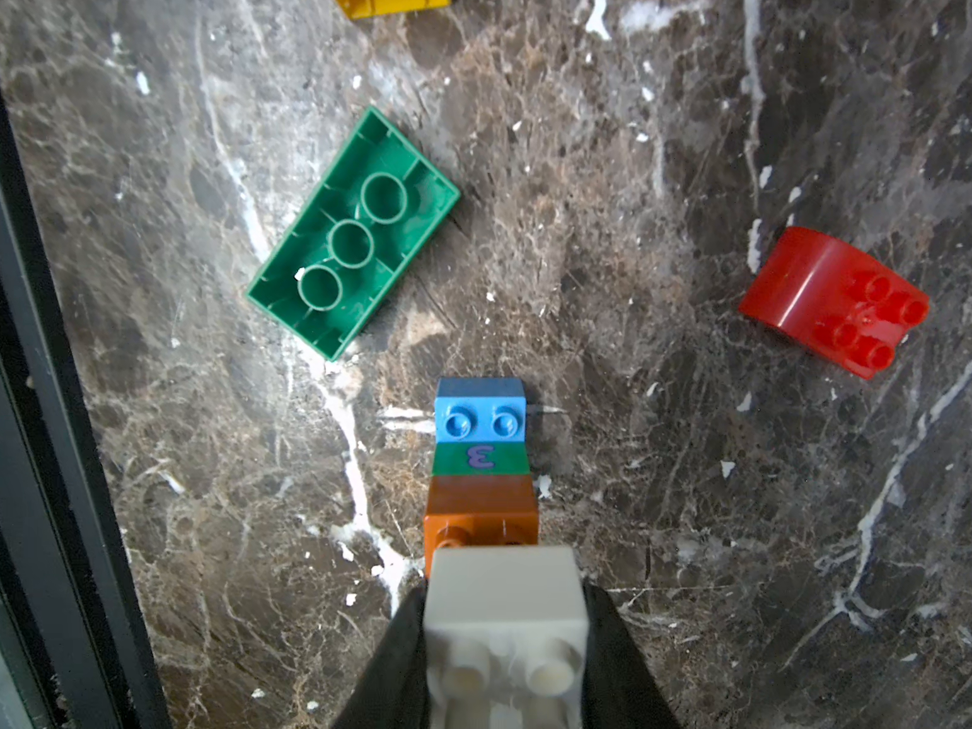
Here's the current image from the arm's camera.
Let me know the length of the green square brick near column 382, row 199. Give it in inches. approximately 2.5 in
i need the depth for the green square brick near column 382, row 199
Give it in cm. approximately 12.7 cm
